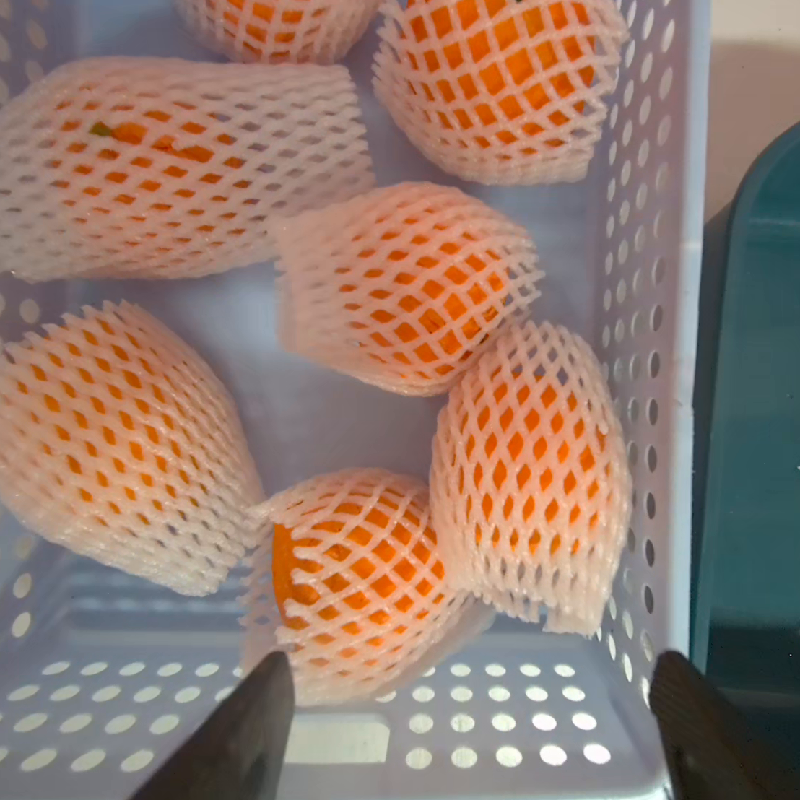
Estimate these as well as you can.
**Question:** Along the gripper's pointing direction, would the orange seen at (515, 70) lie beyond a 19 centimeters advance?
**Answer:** Nope

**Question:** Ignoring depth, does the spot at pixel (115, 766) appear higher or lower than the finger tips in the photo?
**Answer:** Lower

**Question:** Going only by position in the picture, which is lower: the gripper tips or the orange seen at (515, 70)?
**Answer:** The gripper tips

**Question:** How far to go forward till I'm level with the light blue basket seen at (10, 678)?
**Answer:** About 5.7 centimeters

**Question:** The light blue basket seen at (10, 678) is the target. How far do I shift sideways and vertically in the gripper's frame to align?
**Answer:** Left 17.4 centimeters / down 7.9 centimeters

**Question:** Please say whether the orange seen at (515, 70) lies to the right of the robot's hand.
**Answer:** Yep

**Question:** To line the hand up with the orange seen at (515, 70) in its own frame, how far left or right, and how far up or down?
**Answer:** Right 1.4 centimeters / up 10.8 centimeters

